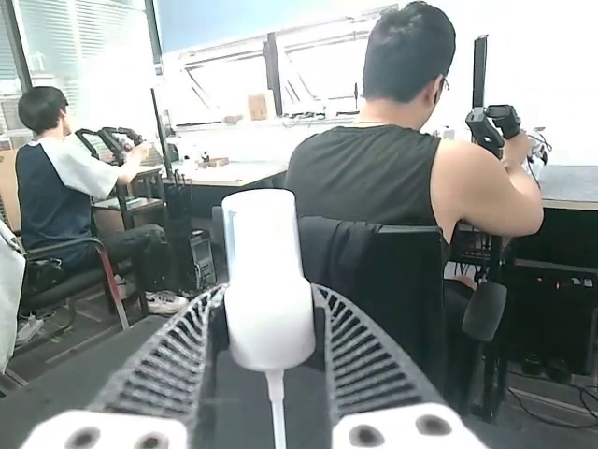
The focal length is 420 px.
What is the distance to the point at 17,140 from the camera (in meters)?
2.793

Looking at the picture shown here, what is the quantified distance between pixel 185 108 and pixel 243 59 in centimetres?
64.9

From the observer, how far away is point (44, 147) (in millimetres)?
1840

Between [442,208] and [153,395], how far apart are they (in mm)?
724

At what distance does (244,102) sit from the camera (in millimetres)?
2913

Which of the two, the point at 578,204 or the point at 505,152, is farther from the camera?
the point at 578,204

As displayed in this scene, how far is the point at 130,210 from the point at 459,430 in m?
2.413

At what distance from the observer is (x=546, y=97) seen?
1.825 metres

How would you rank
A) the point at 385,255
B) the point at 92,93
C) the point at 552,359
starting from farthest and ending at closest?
the point at 92,93
the point at 552,359
the point at 385,255

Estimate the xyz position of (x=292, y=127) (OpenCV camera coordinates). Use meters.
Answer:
(-0.002, -0.565, 2.609)

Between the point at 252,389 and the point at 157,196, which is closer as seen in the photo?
the point at 252,389

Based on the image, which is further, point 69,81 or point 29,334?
point 69,81

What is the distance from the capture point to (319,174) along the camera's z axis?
833 mm

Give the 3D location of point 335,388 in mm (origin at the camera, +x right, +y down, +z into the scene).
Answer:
(9, 36, 91)

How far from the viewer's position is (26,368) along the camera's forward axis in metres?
1.923

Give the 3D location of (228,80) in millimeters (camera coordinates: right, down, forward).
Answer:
(-448, -957, 2932)

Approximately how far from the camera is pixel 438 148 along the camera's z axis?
29.74 inches

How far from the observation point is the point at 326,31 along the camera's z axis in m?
2.459

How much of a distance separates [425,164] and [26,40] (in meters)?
2.987

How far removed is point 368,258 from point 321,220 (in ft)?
0.367

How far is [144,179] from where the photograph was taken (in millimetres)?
2464

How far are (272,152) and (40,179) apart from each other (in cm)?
132.1

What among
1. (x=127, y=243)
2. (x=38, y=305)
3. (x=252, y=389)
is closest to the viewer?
(x=252, y=389)
